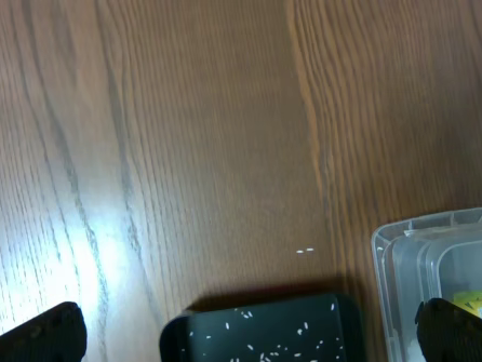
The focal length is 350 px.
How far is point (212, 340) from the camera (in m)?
0.359
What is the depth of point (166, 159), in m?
0.360
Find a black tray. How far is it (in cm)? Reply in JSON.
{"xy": [266, 324], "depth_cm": 36.2}
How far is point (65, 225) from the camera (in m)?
0.356
